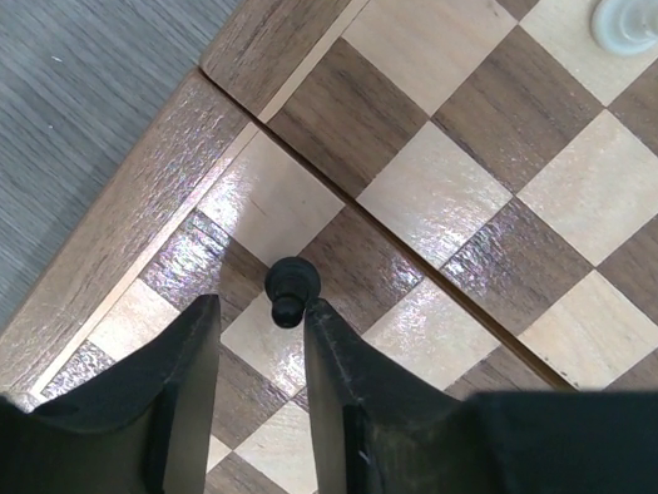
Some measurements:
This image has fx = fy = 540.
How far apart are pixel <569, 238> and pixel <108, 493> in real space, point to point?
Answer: approx. 13 cm
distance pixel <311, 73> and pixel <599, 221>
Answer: approx. 8 cm
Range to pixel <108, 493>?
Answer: approx. 5 cm
